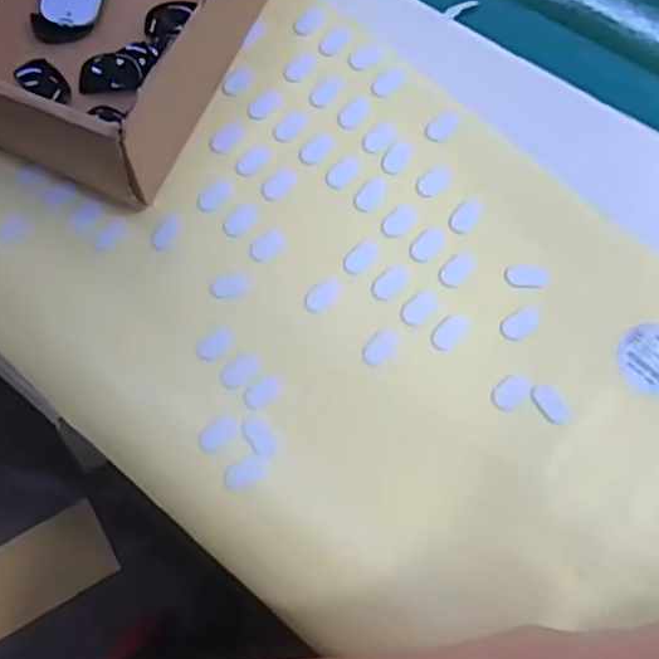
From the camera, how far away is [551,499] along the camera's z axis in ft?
1.096

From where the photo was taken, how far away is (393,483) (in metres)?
0.327

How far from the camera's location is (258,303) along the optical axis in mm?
342

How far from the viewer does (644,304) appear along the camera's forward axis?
357mm

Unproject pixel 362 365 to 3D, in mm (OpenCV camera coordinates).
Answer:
(13, 15, 340)

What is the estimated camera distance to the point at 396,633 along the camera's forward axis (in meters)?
0.314

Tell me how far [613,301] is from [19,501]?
2.944ft

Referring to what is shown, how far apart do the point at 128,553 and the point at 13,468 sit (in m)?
0.194

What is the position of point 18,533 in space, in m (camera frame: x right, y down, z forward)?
(-0.425, 0.279, 1.025)

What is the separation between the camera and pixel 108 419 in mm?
322

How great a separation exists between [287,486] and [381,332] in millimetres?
78

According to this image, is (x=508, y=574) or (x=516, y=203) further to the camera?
(x=516, y=203)

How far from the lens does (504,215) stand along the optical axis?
36.3cm

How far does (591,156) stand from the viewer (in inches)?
14.71

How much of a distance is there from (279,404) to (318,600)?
0.256ft

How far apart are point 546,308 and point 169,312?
0.544ft

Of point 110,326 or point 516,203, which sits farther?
point 516,203

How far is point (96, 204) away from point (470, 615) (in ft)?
0.771

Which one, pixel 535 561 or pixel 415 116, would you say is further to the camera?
pixel 415 116

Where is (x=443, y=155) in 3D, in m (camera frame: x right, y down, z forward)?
(0.053, -0.083, 0.368)

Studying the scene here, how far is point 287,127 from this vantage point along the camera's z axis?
36.6cm
